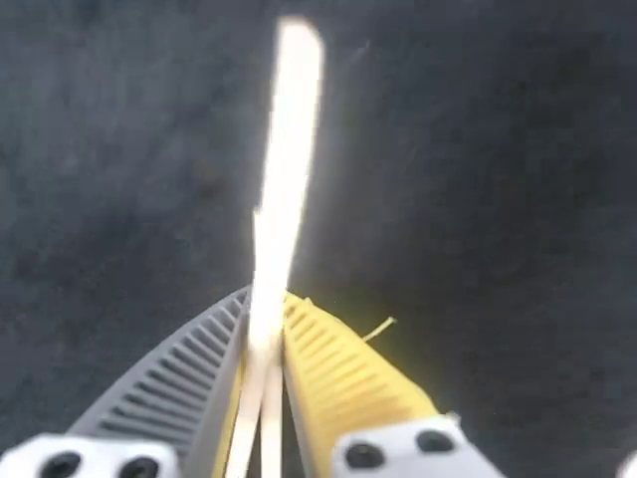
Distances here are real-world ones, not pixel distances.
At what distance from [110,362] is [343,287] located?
7.7cm

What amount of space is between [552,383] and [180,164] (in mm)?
138

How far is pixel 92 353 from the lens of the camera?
0.461 ft

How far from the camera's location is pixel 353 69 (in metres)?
0.101

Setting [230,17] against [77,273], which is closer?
[230,17]

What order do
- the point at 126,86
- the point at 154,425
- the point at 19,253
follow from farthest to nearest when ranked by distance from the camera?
the point at 19,253 > the point at 126,86 > the point at 154,425

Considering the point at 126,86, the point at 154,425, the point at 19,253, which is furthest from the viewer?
the point at 19,253

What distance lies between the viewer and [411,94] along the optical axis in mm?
104

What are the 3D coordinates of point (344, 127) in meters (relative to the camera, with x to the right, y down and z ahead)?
(0.009, -0.025, 0.107)

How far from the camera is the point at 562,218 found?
0.398 feet

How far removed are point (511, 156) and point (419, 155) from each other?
23 millimetres

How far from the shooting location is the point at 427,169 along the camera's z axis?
0.373ft

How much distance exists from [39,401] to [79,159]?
0.091 metres

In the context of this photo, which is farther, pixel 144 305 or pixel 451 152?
pixel 144 305

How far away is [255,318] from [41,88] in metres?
0.073

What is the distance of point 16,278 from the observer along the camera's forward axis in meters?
0.125

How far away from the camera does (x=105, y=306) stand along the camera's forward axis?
5.19 inches

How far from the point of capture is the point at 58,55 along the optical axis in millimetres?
98

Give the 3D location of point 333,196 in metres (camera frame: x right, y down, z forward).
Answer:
(0.007, -0.009, 0.116)

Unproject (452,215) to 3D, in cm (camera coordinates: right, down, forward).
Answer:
(3.9, -0.5, 12.0)

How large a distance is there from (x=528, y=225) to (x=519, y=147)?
2.3 centimetres

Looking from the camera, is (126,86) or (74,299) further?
(74,299)

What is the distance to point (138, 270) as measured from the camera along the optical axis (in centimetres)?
12.6
